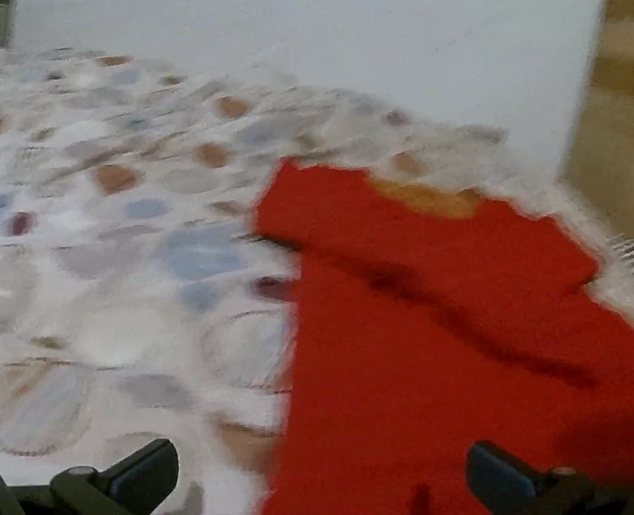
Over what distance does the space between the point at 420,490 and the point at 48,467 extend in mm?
200

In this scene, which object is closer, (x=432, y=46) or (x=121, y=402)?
(x=121, y=402)

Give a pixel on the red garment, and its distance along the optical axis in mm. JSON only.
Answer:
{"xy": [440, 351], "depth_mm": 303}

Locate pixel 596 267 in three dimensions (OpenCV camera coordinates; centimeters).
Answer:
(34.5, -0.1, 48.6)

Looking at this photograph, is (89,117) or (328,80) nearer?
(89,117)

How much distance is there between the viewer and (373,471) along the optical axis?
0.21 metres

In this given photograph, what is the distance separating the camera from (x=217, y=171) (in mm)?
584

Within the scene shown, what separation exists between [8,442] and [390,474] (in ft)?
0.71

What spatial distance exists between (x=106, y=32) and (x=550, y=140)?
5.670 ft

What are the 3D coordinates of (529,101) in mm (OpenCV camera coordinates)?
(789, -621, 1519)

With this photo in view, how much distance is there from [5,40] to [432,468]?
205.5 centimetres

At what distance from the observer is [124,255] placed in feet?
1.13

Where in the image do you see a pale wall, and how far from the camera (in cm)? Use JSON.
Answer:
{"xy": [318, 9], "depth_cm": 142.3}

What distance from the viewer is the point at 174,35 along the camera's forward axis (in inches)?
57.03

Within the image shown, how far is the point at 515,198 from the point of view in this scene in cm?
72.7

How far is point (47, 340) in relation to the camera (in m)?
0.29

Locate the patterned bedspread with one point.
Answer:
[31,253]

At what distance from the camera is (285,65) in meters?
1.51

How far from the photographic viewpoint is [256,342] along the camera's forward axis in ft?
1.02

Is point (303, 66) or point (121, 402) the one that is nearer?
point (121, 402)
